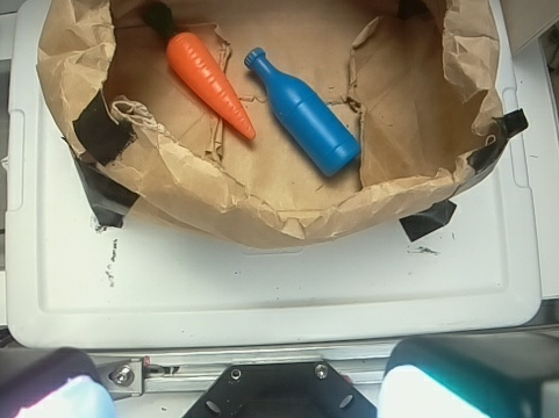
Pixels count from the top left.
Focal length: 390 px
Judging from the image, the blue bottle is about 110 mm long.
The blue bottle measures 32 mm across.
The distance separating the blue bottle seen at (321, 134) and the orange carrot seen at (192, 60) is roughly 107 mm.
